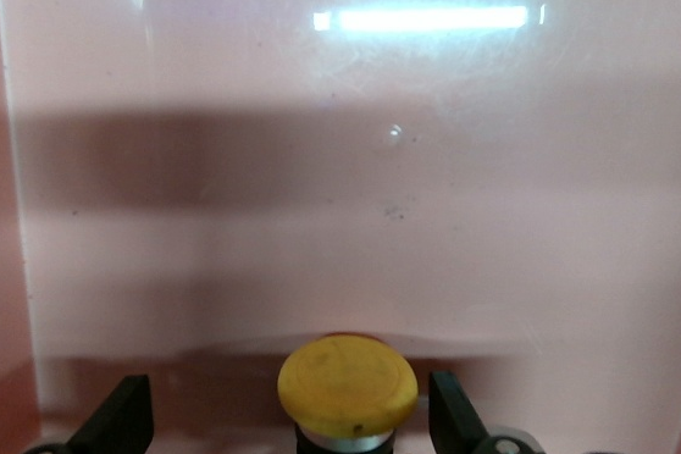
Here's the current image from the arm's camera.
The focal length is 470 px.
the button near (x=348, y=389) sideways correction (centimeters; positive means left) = -1.7
